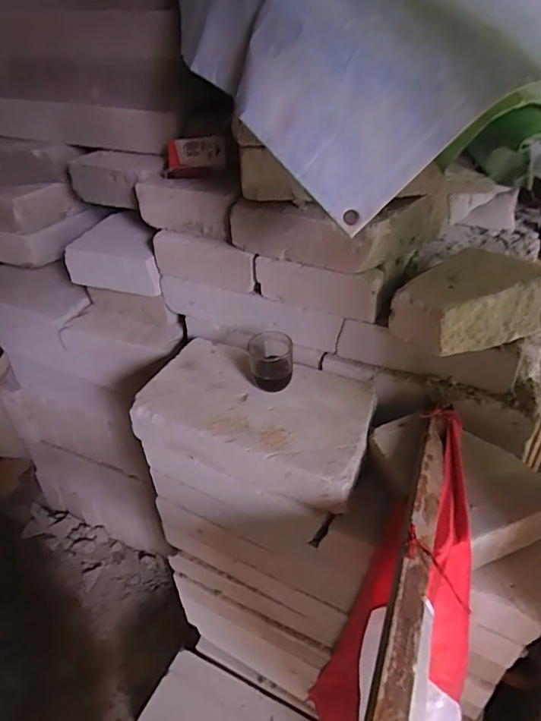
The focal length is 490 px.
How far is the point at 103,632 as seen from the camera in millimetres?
1374

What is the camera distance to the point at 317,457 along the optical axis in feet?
2.105

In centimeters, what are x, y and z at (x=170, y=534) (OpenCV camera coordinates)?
(-18.9, 32.9, 92.5)

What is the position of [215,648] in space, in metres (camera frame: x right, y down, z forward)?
(-0.126, 0.661, 1.124)

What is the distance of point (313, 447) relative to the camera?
658 mm

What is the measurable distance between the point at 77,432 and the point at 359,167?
3.644ft

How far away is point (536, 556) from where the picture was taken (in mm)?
593

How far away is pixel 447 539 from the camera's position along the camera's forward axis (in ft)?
1.770

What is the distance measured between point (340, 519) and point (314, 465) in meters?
0.088

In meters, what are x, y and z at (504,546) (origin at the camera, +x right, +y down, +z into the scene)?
(0.271, 0.216, 0.568)

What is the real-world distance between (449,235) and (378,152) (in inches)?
19.55

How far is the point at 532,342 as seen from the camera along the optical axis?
2.474 ft

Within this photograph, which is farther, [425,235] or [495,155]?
[425,235]

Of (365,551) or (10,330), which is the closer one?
(365,551)

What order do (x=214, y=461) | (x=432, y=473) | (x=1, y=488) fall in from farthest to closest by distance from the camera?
(x=1, y=488)
(x=214, y=461)
(x=432, y=473)

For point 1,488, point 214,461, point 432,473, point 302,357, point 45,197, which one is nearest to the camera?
point 432,473

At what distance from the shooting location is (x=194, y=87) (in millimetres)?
743

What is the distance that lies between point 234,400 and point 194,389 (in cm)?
6.9

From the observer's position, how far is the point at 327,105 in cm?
48.2

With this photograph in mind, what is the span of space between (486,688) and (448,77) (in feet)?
2.539

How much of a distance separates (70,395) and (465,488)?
0.986m

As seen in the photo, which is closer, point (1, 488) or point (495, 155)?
point (495, 155)

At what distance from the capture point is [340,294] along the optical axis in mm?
700
